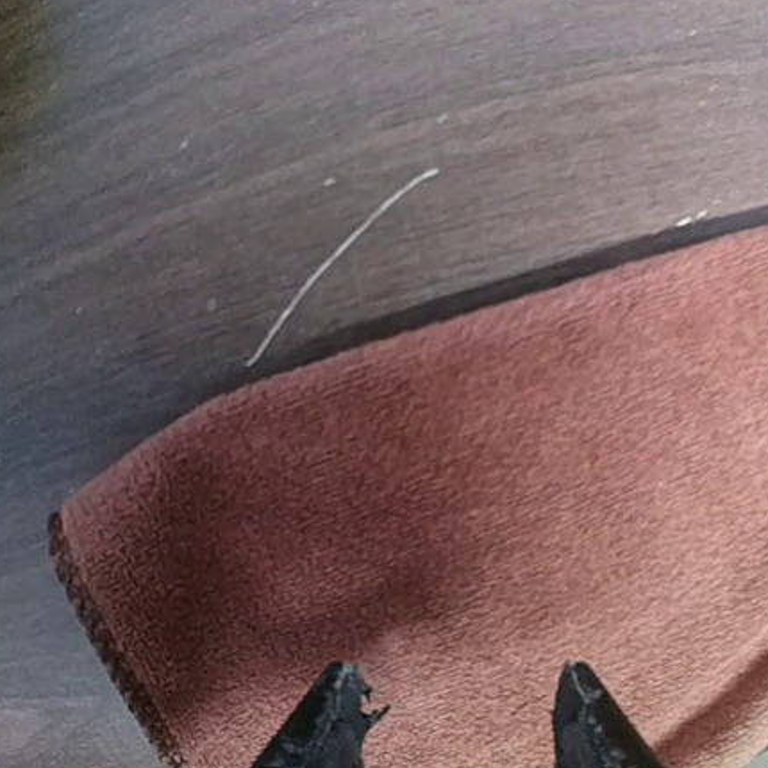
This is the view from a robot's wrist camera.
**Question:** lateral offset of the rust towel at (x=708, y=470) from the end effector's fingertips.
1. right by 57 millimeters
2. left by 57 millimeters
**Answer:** 1. right by 57 millimeters

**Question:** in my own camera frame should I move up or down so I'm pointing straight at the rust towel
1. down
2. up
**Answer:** 2. up

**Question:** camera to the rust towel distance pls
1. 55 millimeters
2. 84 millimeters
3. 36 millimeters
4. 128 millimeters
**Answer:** 4. 128 millimeters

